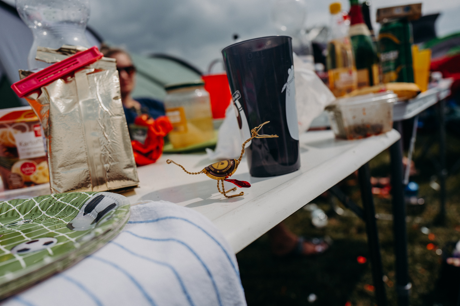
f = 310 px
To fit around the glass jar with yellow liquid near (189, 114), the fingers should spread 85 millimetres.
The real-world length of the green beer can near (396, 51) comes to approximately 139 millimetres.
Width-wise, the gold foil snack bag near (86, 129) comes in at 88 millimetres.
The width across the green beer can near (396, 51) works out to 72 millimetres.
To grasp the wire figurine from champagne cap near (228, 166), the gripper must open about 33 millimetres.
